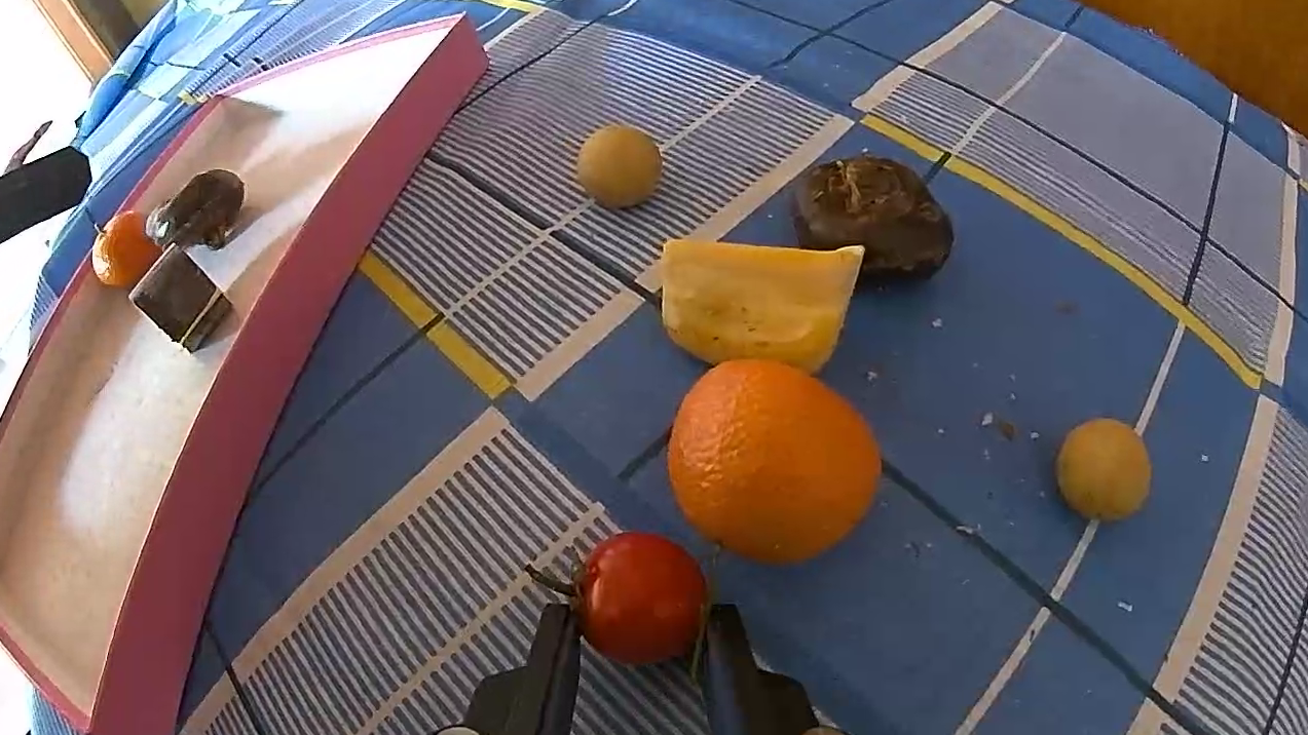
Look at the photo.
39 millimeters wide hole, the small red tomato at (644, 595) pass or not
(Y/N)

Y

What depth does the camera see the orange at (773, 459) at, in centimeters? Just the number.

10.9

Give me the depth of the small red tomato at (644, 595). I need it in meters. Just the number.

0.115

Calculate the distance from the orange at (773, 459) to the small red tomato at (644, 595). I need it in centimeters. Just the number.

3.4

